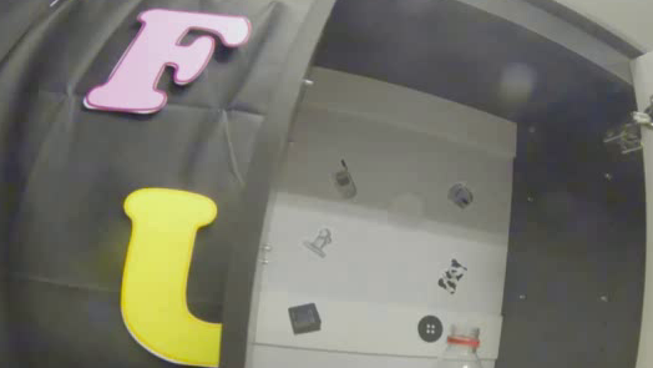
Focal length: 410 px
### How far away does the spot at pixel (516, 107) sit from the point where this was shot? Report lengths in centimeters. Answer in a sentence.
The depth is 57.9 cm.

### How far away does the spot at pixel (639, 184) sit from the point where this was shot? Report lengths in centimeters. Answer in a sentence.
The depth is 34.0 cm.

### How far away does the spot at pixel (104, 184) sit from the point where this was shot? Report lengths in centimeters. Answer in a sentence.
The depth is 64.2 cm.

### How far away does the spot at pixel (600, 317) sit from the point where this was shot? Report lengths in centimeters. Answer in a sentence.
The depth is 34.4 cm.

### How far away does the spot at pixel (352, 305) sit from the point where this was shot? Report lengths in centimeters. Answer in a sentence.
The depth is 52.0 cm.

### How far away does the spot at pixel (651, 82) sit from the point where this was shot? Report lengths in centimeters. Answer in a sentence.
The depth is 34.5 cm.

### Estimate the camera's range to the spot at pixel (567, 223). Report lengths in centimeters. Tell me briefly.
Roughly 45.6 cm.

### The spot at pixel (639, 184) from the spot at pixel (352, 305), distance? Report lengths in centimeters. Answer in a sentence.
It comes to 40.9 cm.

